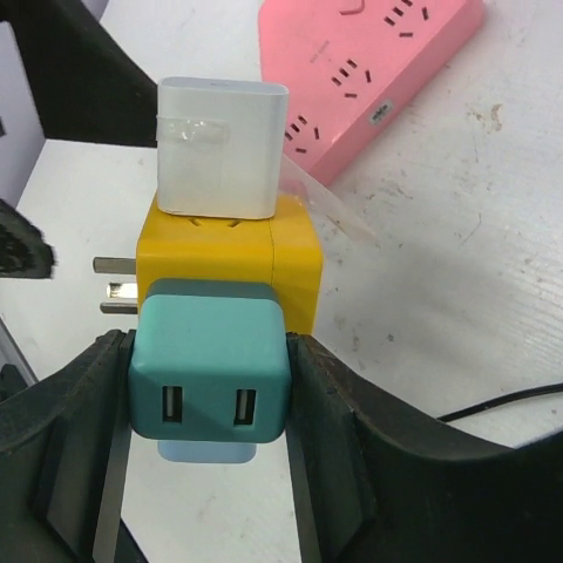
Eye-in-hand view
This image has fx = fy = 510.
If the yellow cube located at x=265, y=251 were slid straight toward the pink power strip, would it move left or right across the image?
Right.
If y counts upward from the bottom of the image, does max(y of the teal plastic two-port plug located at x=210, y=372, y of the pink power strip) equal the y of the teal plastic two-port plug located at x=210, y=372?
No.
A box must be placed so both the teal plastic two-port plug located at x=210, y=372 and the pink power strip are to its right in the image. Which one should it sit just beside, the pink power strip or the teal plastic two-port plug located at x=210, y=372?
The teal plastic two-port plug.
Towing the pink power strip and the teal plastic two-port plug located at x=210, y=372 away from the lens together, is the pink power strip the trailing one?
No.
